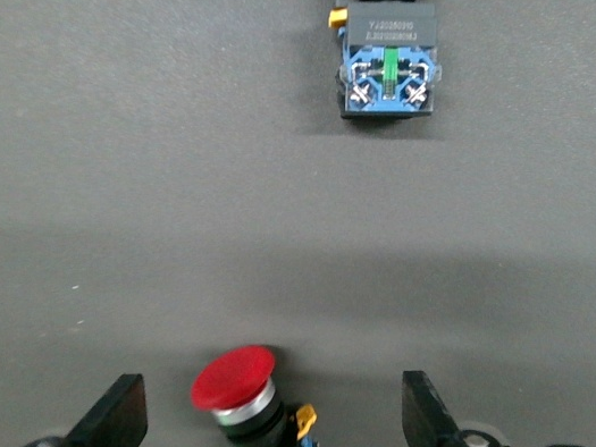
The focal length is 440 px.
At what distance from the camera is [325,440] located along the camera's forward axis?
0.216 metres

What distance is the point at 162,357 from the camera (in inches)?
8.28

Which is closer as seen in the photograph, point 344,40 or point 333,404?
point 344,40

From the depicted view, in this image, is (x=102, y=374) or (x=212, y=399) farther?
(x=102, y=374)

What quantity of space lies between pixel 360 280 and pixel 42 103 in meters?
0.160

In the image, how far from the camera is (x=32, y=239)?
0.201m

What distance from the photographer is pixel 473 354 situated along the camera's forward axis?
20.7 cm

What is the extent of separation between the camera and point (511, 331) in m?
0.205

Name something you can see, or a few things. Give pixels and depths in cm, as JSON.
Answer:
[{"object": "red button", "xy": [234, 381], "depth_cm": 18.7}]

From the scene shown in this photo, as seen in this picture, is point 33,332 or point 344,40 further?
point 33,332

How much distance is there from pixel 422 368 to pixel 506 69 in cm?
14.0

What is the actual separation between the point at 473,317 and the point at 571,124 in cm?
9.6

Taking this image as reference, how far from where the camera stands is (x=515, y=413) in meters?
0.212

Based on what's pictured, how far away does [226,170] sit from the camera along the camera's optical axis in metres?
0.195

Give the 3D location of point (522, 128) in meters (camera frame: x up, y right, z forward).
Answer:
(0.041, 0.098, 0.190)

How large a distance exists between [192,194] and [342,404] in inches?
4.87

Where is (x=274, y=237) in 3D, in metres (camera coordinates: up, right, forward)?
(-0.006, -0.011, 0.199)

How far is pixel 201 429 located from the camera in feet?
0.711
